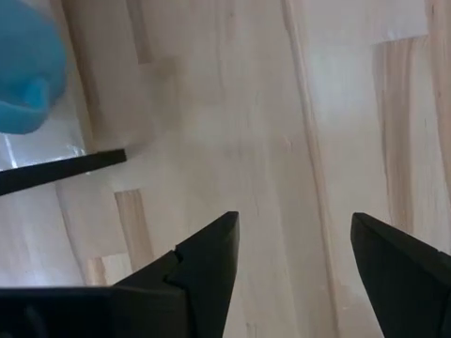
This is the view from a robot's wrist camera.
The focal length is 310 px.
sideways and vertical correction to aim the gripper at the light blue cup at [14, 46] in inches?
left by 5.5 inches and up by 2.5 inches
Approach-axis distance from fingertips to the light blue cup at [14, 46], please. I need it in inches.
2.7 inches
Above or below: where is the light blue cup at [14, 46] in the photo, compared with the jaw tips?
above
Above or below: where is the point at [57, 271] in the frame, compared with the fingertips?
below
